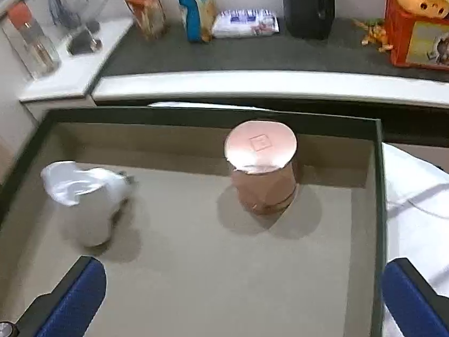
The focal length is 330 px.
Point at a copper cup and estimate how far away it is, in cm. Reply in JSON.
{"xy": [258, 149], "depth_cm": 20.4}
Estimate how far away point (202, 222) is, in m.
0.237
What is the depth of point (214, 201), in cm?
24.6
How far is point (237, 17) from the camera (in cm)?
93.2
